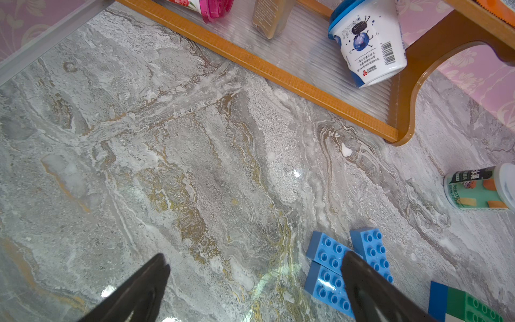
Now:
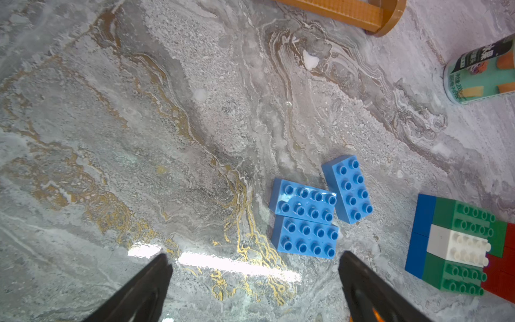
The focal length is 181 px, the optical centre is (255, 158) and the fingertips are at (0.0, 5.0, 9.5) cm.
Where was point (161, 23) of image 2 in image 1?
[256, 107]
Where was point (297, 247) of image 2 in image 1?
[329, 296]
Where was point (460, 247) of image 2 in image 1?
out of view
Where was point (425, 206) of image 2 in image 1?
[438, 294]
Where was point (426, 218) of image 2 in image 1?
[440, 306]
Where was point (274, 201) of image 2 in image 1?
[313, 250]
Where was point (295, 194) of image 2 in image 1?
[332, 248]
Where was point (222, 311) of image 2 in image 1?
out of view
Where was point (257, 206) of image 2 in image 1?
[297, 252]
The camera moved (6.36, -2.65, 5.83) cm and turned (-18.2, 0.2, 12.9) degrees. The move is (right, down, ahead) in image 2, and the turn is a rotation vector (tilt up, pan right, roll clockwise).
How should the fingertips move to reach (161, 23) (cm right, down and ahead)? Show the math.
In image 1: (256, 107)
Lens distortion: small
With the camera's turn undone = (256, 107) rotated by (18.2, -0.2, -12.9) degrees = (235, 38)
Shift in x = 235 - 161 = 74 px
Pixels from centre = 235 - 255 = -20 px
Depth = (focal length · move right - pixels from centre · move ahead) / shift = (181 · 6.36 - (-20) · 5.83) / 74 = (1151.16 - (-116.6)) / 74 = 1267.76 / 74 = 17.1 cm
Right of the camera ≈ -8.9 cm
Down from the camera ≈ -12.0 cm
Offset = (right, down, depth) - fingertips = (-8.9, -12.0, 17.1) - (0.0, 5.0, 9.5) = (-8.9, -17.0, 7.6) cm
If I closed now, would that point be between the fingertips? no
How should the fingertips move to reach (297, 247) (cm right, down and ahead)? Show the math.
In image 1: (329, 296)
Lens distortion: small
With the camera's turn undone = (329, 296) rotated by (18.2, -0.2, -12.9) degrees = (336, 205)
Shift in y = 205 - 247 = -42 px
Pixels from centre = 205 - 158 = 47 px
Depth = (focal length · move down - pixels from centre · move ahead) / shift = (181 · (-2.65) - 47 · 5.83) / (-42) = (-479.65 - 274.01) / (-42) = -753.66 / (-42) = 17.9 cm
Right of the camera ≈ 4.2 cm
Down from the camera ≈ 8.3 cm
Offset = (right, down, depth) - fingertips = (4.2, 8.3, 17.9) - (0.0, 5.0, 9.5) = (4.2, 3.3, 8.4) cm
If I closed now, would that point be between the fingertips? no
